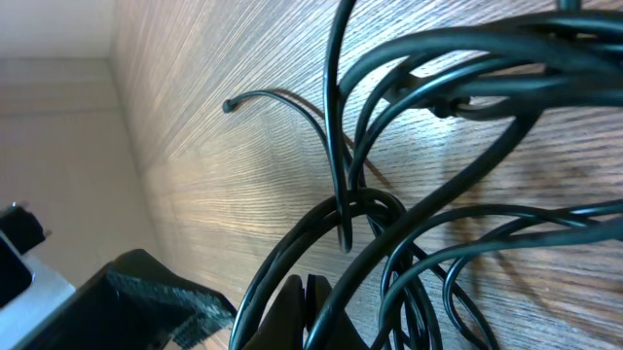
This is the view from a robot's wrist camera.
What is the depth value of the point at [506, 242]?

10.9 cm

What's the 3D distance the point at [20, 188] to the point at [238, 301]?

55.6 cm

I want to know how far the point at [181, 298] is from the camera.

14.2 cm

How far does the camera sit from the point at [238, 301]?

37.6 cm

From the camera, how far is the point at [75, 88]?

68.0 cm

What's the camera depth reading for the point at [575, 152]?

9.5 cm

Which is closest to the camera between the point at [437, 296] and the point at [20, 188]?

the point at [437, 296]

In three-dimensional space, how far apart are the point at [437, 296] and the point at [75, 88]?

81.6 cm

